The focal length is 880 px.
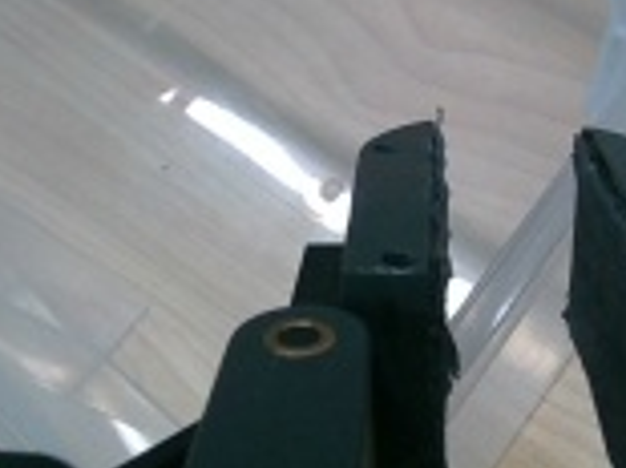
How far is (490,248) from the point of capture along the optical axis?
21.1 cm

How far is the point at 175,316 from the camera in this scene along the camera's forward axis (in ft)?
0.746

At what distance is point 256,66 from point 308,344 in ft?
0.611

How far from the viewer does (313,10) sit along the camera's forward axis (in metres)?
0.254

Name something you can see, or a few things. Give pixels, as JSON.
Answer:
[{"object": "wall", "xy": [527, 268]}]

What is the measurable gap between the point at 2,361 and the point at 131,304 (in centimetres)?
3.6

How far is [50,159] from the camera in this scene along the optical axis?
0.258m

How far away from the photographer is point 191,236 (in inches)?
9.26

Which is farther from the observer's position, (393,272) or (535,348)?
(535,348)

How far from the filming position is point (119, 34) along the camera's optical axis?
0.885 feet

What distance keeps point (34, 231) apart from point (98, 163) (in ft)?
0.081

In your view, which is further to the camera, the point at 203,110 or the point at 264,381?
the point at 203,110

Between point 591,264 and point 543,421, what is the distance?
109 mm

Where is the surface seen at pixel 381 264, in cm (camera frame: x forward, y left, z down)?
(7.9, -0.6, 0.3)

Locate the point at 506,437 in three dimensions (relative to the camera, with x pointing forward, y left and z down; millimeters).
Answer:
(194, -43, 45)

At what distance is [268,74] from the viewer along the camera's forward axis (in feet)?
0.817

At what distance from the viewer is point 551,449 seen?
0.625 ft

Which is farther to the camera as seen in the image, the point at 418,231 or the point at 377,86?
the point at 377,86
